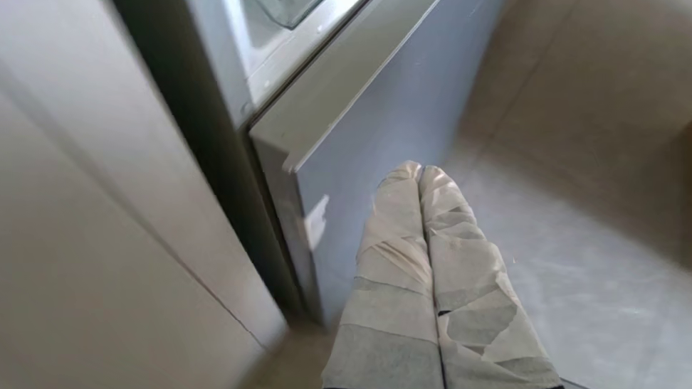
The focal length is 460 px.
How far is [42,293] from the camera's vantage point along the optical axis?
338 mm

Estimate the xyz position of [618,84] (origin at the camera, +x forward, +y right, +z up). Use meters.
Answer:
(1.433, 0.860, 0.350)

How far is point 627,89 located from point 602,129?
185 mm

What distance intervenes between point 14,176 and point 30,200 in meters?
0.021

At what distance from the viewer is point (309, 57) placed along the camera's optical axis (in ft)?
1.561

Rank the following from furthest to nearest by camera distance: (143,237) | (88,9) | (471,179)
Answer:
(471,179) → (143,237) → (88,9)

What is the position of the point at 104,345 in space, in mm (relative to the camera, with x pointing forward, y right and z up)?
(422, -211, -133)

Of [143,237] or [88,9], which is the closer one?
[88,9]

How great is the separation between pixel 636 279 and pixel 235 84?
46.18 inches

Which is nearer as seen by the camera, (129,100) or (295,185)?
(129,100)

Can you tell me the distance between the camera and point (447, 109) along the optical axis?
87.9 centimetres

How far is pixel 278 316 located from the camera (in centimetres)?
82.4

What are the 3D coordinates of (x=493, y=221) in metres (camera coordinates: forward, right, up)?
(1.238, 0.395, -0.071)

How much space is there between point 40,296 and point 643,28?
181.9 centimetres

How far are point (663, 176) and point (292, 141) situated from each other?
128.2cm

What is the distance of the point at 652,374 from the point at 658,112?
30.96 inches

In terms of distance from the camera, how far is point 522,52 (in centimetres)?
149.1

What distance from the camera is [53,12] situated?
0.859ft

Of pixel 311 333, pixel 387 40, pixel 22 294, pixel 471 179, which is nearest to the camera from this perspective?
pixel 22 294

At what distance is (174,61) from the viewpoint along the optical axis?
367 mm

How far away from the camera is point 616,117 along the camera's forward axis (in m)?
1.375

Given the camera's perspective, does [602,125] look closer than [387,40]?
No

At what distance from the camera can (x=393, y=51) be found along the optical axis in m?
0.483
